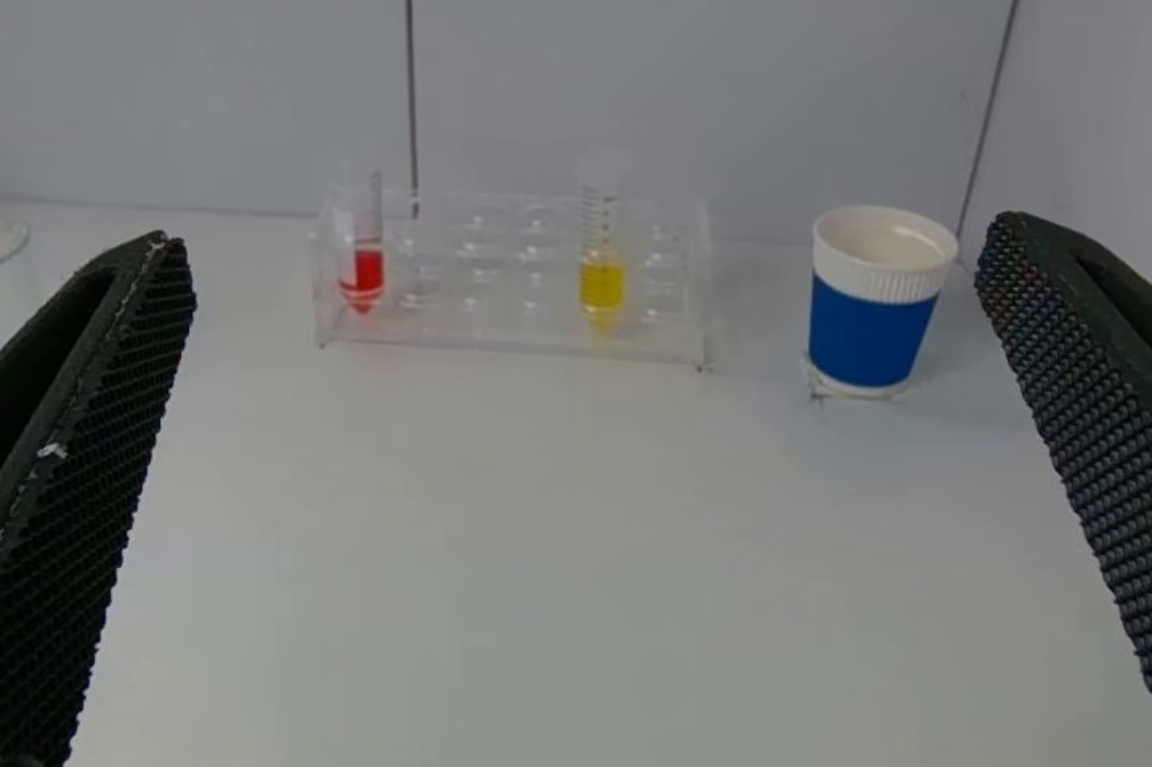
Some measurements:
The blue-and-white paper cup at (886,251) is roughly 2.5 inches across.
The longest side of the blue-and-white paper cup at (886,251) is approximately 4.3 inches.
In this image, the depth of the blue-and-white paper cup at (886,251) is roughly 23.3 inches.
